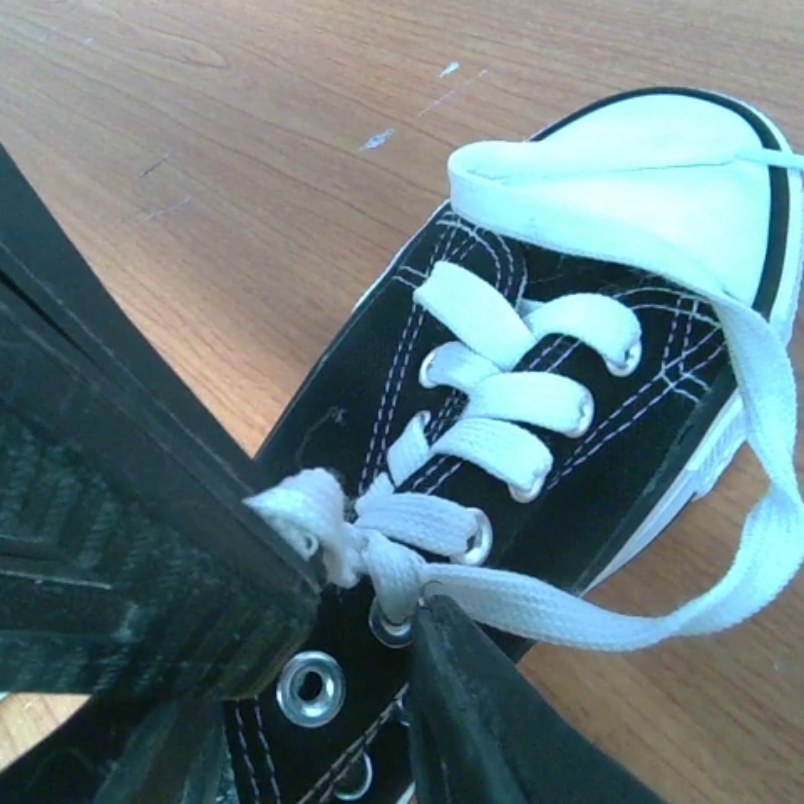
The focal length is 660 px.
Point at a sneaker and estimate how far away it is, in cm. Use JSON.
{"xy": [563, 359], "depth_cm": 11.7}
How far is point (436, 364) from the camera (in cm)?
13.4
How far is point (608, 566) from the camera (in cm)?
12.3
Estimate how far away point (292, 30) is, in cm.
28.4
